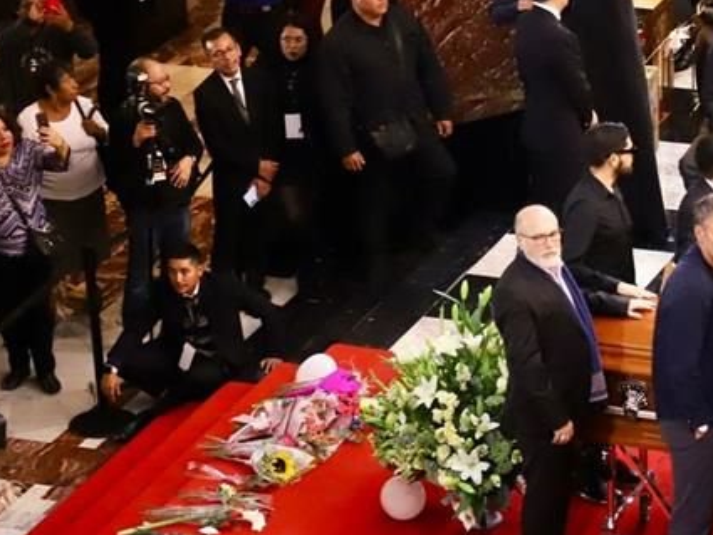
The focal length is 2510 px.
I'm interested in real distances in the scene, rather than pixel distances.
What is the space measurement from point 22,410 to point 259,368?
1.01 m

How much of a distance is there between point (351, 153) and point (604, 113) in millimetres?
1148

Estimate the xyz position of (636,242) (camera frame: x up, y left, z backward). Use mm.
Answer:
(112, -1242, -11082)

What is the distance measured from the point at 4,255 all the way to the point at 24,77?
129 centimetres

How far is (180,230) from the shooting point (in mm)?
10133

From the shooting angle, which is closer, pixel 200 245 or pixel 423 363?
pixel 423 363

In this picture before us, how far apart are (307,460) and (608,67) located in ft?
8.89

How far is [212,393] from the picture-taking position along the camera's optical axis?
9.81 meters

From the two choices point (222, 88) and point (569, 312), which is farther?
point (222, 88)

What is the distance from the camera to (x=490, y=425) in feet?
27.0

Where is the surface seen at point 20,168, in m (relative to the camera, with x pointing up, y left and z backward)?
(0.39, 1.30, -9.87)

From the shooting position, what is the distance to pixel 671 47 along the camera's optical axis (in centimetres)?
1282

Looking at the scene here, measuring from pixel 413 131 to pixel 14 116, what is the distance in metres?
1.70

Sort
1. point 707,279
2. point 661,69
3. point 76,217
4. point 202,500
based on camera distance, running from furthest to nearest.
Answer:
point 661,69 → point 76,217 → point 202,500 → point 707,279

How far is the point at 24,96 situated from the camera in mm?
10986

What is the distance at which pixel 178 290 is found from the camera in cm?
965

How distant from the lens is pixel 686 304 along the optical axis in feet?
24.4

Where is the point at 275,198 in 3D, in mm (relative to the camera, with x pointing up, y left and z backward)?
(295, 344, -10805)

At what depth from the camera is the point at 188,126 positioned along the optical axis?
1021cm

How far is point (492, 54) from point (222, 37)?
196 centimetres

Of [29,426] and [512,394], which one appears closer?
[512,394]

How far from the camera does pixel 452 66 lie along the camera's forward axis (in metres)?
11.8

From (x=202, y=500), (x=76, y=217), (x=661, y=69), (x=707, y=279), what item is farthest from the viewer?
(x=661, y=69)
